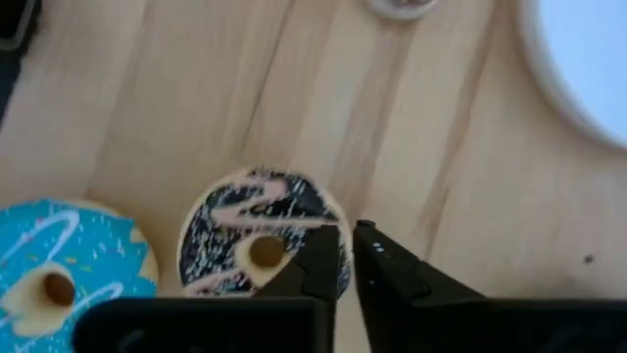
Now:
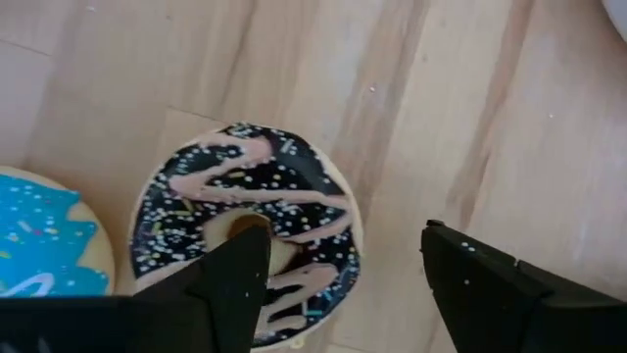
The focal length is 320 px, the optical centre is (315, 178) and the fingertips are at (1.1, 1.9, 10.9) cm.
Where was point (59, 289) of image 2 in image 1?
[126, 293]
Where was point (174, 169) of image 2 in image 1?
[214, 204]
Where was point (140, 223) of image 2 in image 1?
[188, 244]
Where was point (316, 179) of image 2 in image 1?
[318, 211]
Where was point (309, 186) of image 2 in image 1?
[312, 217]
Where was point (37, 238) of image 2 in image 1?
[111, 257]
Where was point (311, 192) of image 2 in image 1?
[314, 221]
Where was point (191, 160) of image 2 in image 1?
[226, 198]
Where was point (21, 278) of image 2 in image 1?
[100, 286]
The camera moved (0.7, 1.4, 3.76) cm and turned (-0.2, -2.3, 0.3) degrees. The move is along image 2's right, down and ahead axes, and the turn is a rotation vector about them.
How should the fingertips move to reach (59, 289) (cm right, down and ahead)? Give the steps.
Match in image 1: (126, 293)
Lens distortion: small
Corrected for the turn = (126, 293) rotated by (0.2, 2.3, -0.3) degrees = (144, 290)
Parallax in x = 144 − 59 = 85 px
Pixels from centre = 144 − 315 = -171 px
Depth = (focal length × move right − pixels from centre × move ahead) / parallax = (320 × 0.7 − (-171) × 3.76) / 85 = (224 − (-642.96)) / 85 = 866.96 / 85 = 10.2 cm
Right of the camera ≈ -8.3 cm
Down from the camera ≈ 3.6 cm
From the fingertips = (right, down, depth) − fingertips = (-8.3, 3.6, 10.2) − (1.1, 1.9, 10.9) = (-9.4, 1.7, -0.7) cm
Is that point where the fingertips would close? no
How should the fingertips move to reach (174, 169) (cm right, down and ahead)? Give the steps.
Match in image 1: (214, 204)
Lens distortion: small
Corrected for the turn = (214, 204) rotated by (0.2, 2.3, -0.3) degrees = (228, 203)
Parallax in x = 228 − 174 = 54 px
Pixels from centre = 228 − 315 = -87 px
Depth = (focal length × move right − pixels from centre × move ahead) / parallax = (320 × 0.7 − (-87) × 3.76) / 54 = (224 − (-327.12)) / 54 = 551.12 / 54 = 10.2 cm
Right of the camera = (x − centre x) × depth / focal length = (174 − 315) × 10.2 / 320 = -4.5 cm
Down from the camera = (y − centre y) × depth / focal length = (169 − 178) × 10.2 / 320 = -0.3 cm
From the fingertips = (right, down, depth) − fingertips = (-4.5, -0.3, 10.2) − (1.1, 1.9, 10.9) = (-5.6, -2.2, -0.7) cm
Is that point where the fingertips would close? no
